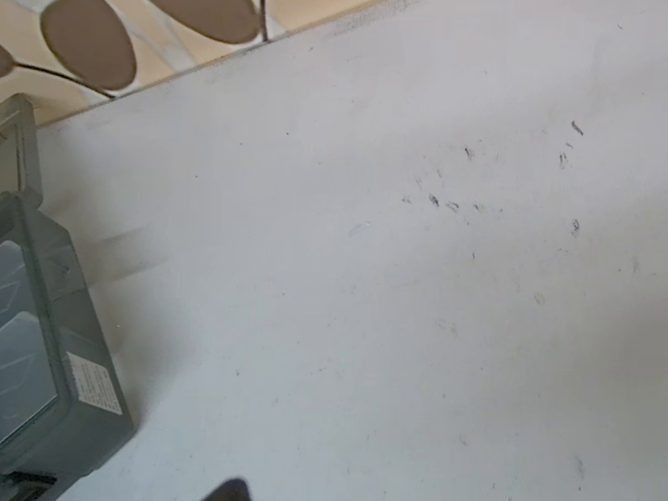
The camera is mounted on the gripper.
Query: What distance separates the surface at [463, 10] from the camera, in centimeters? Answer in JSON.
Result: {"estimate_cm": 41.8}
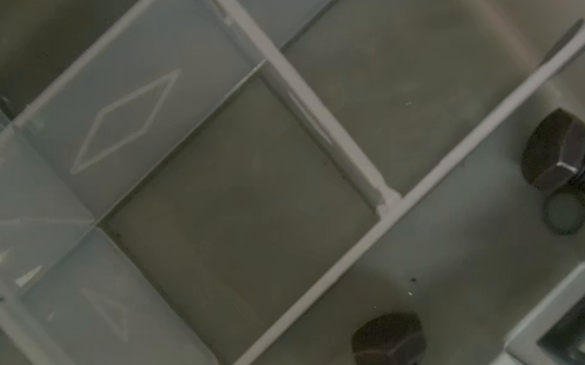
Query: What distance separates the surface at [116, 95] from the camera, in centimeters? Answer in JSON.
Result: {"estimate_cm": 11.0}
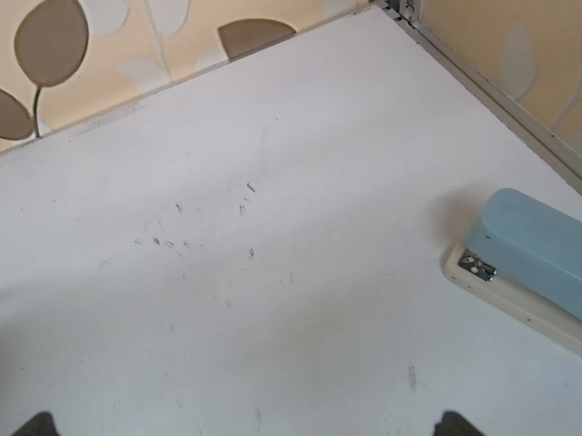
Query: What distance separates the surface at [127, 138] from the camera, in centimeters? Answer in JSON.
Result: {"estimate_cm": 42.7}
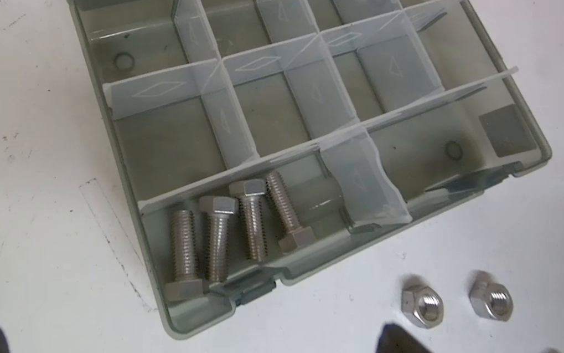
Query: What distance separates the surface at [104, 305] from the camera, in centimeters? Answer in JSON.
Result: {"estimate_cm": 21.6}
